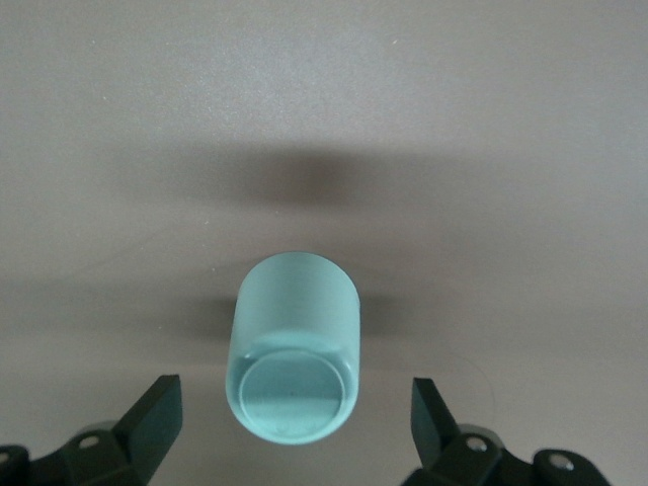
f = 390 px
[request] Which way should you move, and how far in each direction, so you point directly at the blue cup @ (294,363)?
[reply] Left by 0.002 meters, up by 0.011 meters.
